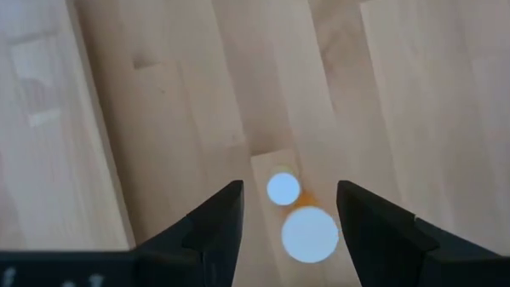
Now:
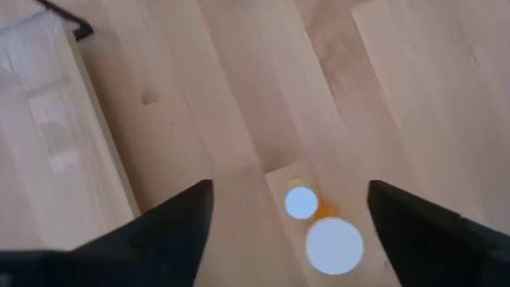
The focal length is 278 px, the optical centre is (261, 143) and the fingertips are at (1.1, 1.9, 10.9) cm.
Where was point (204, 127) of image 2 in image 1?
[195, 100]
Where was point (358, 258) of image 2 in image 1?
[333, 247]
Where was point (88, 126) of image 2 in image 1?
[74, 86]
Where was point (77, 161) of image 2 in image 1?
[58, 124]
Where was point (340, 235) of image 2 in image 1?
[317, 224]
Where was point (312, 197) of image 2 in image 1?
[295, 184]
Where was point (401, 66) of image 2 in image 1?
[400, 67]
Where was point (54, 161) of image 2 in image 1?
[34, 121]
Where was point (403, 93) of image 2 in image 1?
[398, 94]
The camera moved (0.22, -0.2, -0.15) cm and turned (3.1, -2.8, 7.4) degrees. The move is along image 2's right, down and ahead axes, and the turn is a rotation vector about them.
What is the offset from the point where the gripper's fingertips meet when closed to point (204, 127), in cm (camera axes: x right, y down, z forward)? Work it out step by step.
Match in image 1: (195, 100)
Lens distortion: small
Corrected for the turn = (195, 100) rotated by (-3.1, 2.8, -7.4) degrees = (206, 123)
Disparity in y = 123 - 127 = -4 px, too small to triangulate
Depth ≈ 29.0 cm
Right of the camera = (x - centre x) × depth / focal length = (204 - 261) × 29.0 / 278 = -5.9 cm
Down from the camera = (y - centre y) × depth / focal length = (127 - 143) × 29.0 / 278 = -1.7 cm
Offset = (right, down, depth) - fingertips = (-5.9, -1.7, 29.0) - (1.1, 1.9, 10.9) = (-7.0, -3.6, 18.1) cm
If I closed now, would that point be between the fingertips? no
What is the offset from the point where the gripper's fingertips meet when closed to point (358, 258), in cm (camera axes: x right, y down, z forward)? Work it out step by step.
Match in image 1: (333, 247)
Lens distortion: small
Corrected for the turn = (333, 247) rotated by (-3.1, 2.8, -7.4) degrees = (364, 255)
Disparity in x = 364 - 358 = 6 px, too small to triangulate
Depth ≈ 21.9 cm
Right of the camera ≈ 7.7 cm
Down from the camera ≈ 9.2 cm
Offset = (right, down, depth) - fingertips = (7.7, 9.2, 21.9) - (1.1, 1.9, 10.9) = (6.6, 7.3, 11.0) cm
If I closed now, would that point be between the fingertips? no
